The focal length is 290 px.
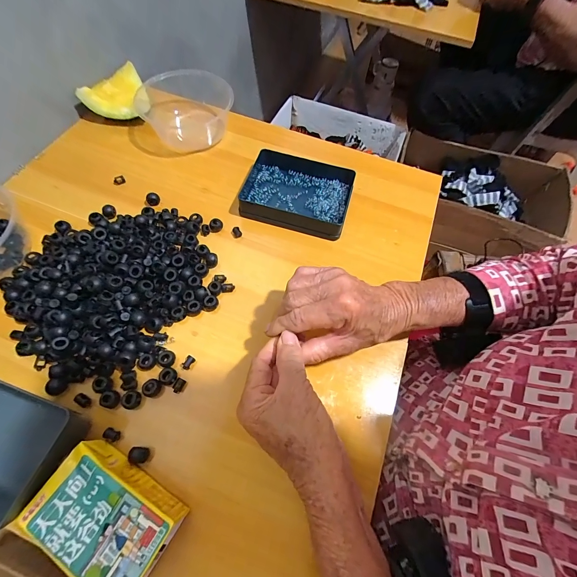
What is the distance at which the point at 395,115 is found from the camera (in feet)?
4.123

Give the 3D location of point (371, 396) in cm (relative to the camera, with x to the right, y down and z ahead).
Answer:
(9.0, 11.8, 31.2)

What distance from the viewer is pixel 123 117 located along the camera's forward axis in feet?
1.525

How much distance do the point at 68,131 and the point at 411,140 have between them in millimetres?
878

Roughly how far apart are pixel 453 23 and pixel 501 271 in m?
0.971

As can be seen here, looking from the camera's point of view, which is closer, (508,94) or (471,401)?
(471,401)

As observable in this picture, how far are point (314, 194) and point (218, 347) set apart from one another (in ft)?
0.847

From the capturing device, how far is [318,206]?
1.355 feet

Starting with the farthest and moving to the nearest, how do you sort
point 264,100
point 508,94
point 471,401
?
point 264,100 → point 508,94 → point 471,401

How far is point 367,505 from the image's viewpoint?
0.257m

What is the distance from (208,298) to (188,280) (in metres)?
0.036

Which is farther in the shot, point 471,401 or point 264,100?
point 264,100

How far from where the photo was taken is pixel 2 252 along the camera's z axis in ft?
1.180

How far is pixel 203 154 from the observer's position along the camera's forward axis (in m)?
0.459

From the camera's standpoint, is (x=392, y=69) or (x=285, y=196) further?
(x=392, y=69)

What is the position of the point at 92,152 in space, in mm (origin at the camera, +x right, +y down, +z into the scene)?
(-308, -214, 451)

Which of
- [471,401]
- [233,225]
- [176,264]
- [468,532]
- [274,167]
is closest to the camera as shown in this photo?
[468,532]

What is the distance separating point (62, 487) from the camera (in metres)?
0.231

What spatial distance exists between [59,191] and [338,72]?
3.818 feet

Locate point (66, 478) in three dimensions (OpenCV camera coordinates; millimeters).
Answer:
(-180, 155, 233)

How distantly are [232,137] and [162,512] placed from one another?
50.6 centimetres

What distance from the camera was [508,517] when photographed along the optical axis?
0.180 metres

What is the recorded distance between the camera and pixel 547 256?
0.986ft
